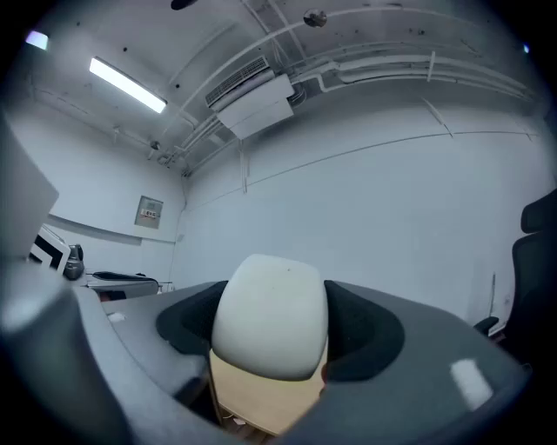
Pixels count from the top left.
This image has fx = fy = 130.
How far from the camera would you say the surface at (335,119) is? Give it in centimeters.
Approximately 125.1 cm
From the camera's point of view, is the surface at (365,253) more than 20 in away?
Yes
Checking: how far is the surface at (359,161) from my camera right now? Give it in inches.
Approximately 41.5 in
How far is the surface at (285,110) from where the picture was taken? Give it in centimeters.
Approximately 125.6 cm
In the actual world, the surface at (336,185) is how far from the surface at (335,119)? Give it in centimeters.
Approximately 89.1 cm
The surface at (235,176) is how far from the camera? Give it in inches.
Approximately 69.0 in
